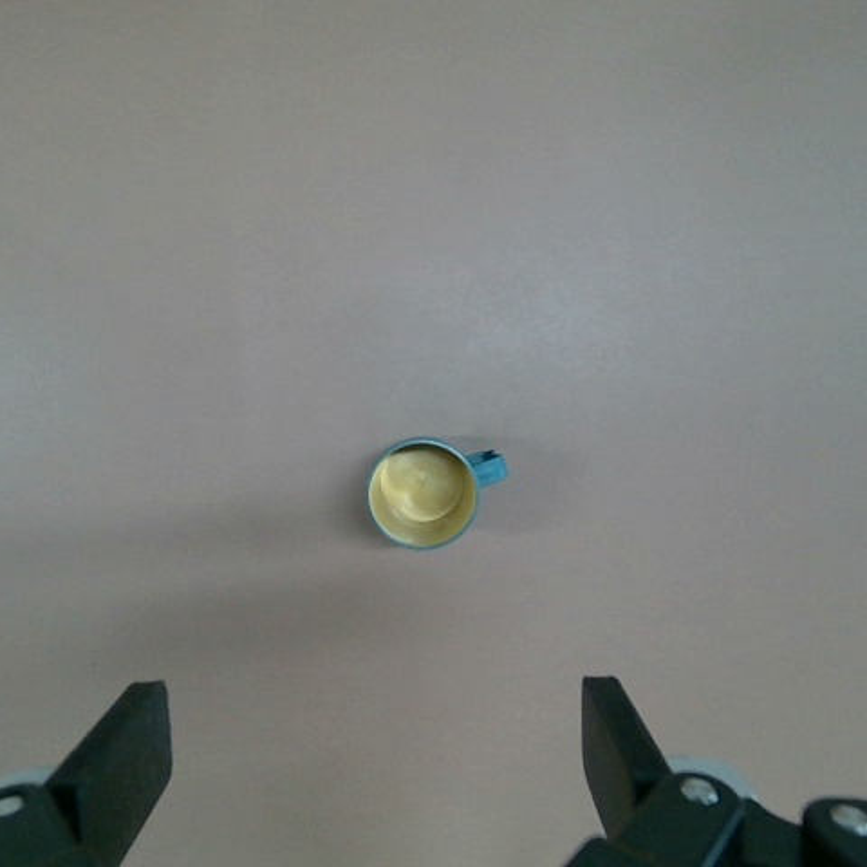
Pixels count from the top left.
From the end effector fingertips to the cup at (425,486) it is 43.1 centimeters.
